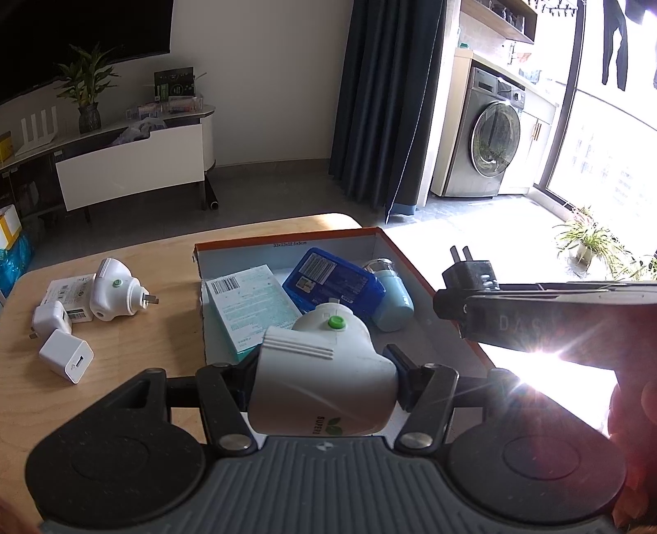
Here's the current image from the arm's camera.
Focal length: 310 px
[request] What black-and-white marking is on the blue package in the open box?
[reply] A barcode
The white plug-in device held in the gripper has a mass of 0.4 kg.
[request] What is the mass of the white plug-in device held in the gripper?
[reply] Its mass is 0.4 kg.
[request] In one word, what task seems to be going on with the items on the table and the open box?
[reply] Sorting
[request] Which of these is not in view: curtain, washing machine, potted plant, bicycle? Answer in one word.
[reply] Bicycle
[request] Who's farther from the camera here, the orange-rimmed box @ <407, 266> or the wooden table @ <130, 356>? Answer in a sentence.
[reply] The orange-rimmed box is deeper.
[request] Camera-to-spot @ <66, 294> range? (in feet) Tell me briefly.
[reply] Depth: 0.9 feet.
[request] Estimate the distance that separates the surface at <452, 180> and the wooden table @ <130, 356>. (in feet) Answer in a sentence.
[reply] I get 5.7 feet.
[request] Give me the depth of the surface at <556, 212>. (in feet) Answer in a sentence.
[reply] It's roughly 6.3 feet from the lens.
